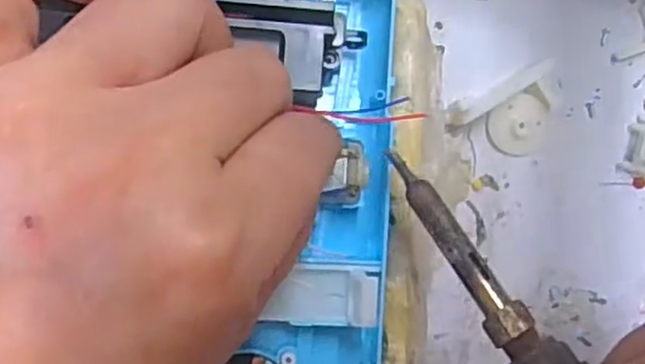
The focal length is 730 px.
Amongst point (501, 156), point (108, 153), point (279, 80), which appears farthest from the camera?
point (501, 156)

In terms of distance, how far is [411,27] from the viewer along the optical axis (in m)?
0.235

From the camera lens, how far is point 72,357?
14.3cm

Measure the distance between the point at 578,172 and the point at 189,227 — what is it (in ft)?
0.610

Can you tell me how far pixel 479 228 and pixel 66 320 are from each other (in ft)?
0.563

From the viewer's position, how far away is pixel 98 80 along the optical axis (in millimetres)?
149

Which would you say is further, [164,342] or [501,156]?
[501,156]

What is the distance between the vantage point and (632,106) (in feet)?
0.916

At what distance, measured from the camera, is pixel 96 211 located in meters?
0.137

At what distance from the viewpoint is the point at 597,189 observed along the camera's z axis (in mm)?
278

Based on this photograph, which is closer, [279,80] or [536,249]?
[279,80]

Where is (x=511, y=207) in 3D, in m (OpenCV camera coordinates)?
(0.073, 0.010, 0.276)

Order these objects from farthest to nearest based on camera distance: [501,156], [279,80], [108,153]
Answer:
[501,156] → [279,80] → [108,153]

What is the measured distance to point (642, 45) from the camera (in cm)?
27.7

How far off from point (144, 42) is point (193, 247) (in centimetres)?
4.7

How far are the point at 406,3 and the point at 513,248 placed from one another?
0.104 meters

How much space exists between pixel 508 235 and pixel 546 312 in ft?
0.108

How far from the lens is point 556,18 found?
0.276 meters

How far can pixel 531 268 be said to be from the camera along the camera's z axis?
0.907 ft

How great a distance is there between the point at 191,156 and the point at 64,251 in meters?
0.028

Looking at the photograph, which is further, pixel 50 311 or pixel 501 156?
pixel 501 156

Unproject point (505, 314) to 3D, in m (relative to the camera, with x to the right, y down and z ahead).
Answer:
(0.048, 0.035, 0.191)

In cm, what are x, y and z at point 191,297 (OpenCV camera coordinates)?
(-2.4, 2.1, 13.9)
